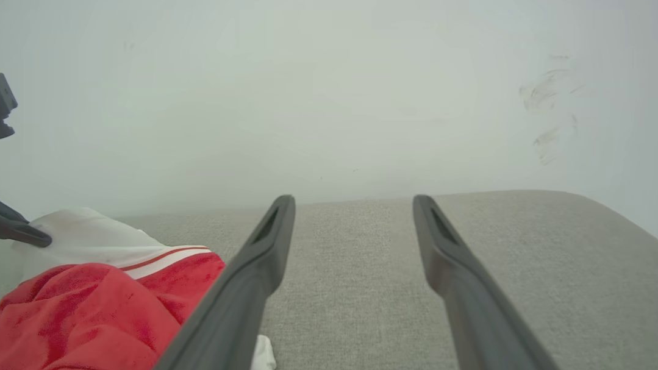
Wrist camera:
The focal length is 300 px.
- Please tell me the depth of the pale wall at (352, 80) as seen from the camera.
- 53.2 cm
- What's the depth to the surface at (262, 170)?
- 61.9 cm
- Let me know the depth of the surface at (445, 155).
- 57.0 cm
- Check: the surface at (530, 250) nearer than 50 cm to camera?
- yes
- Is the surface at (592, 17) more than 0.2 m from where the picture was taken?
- yes
